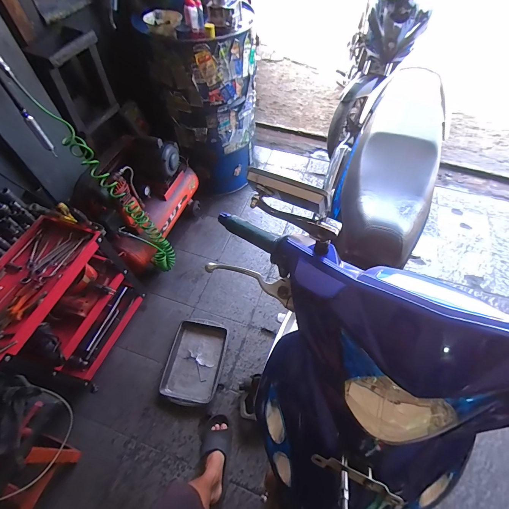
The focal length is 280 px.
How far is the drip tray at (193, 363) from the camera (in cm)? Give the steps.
Opposite edges: (209, 322), (181, 405)
True size ~ 40.2 cm
Apparent size = sqrt((209 - 181)**2 + (405 - 322)**2) = 88 px
Depth = focal length * true size / apparent size = 280 * 40.2 / 88 = 127.9 cm
